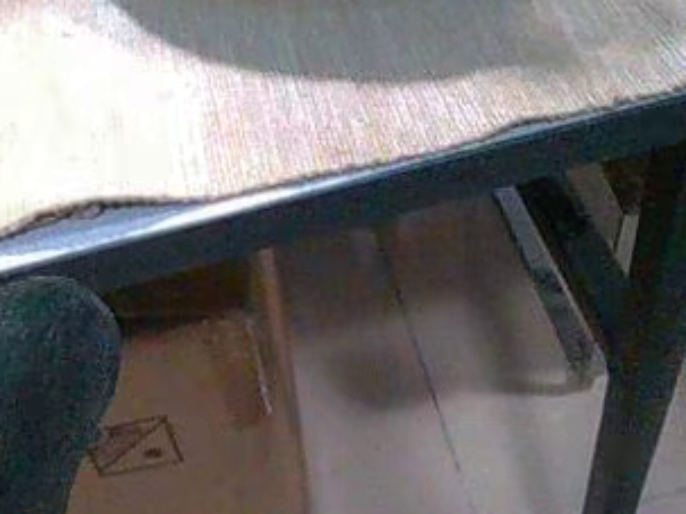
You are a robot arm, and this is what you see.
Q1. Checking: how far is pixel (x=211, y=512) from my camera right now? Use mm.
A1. Roughly 581 mm from the viewpoint.

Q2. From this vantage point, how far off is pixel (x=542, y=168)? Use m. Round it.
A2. 0.23 m.

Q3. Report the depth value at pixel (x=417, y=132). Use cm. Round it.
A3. The depth is 22 cm.

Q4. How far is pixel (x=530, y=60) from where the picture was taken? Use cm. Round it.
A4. Close to 23 cm.

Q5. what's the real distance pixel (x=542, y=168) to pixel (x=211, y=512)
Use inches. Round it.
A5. Best guess: 16 in.

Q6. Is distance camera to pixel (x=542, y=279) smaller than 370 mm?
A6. no

